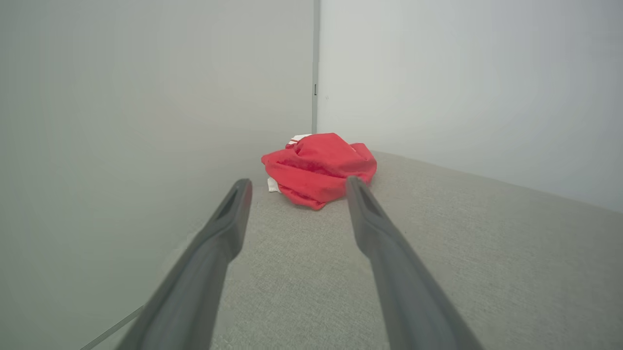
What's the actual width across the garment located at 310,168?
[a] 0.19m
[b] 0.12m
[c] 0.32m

[b] 0.12m

